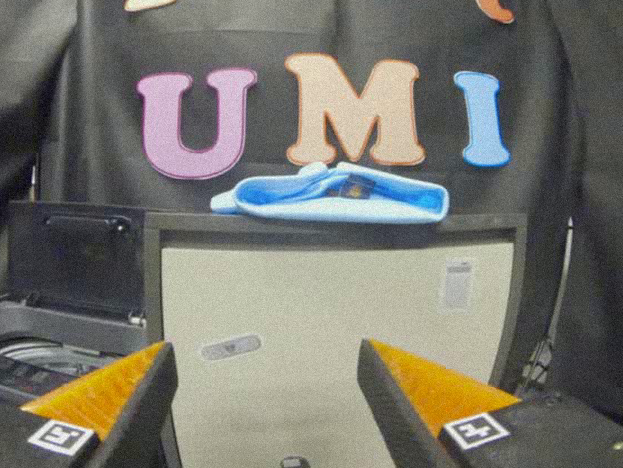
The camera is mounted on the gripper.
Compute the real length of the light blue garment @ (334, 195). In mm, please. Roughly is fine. 190 millimetres.
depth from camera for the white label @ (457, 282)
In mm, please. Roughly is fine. 332 millimetres.
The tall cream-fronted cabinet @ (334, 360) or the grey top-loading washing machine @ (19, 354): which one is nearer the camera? The tall cream-fronted cabinet.
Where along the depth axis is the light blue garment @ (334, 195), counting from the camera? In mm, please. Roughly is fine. 327 millimetres.
